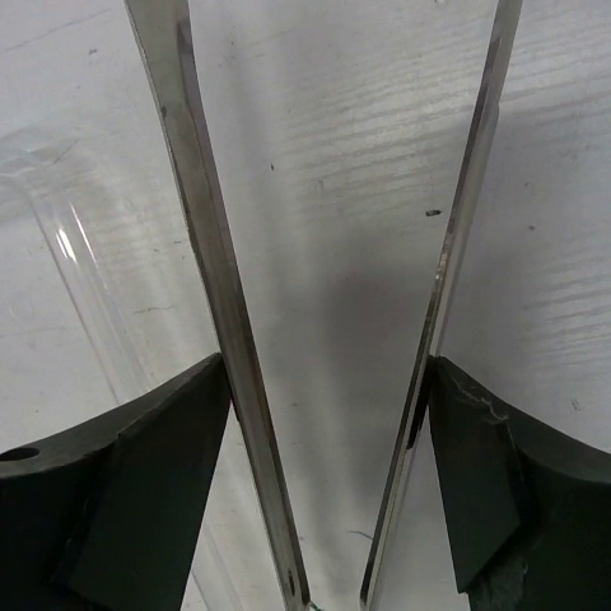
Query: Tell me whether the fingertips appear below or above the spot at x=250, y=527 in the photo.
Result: above
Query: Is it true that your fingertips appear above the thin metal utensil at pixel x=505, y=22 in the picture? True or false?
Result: false
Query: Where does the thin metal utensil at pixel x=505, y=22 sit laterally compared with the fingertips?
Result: 4.7 centimetres to the right
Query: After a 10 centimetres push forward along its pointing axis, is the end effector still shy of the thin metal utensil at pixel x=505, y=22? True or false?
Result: false
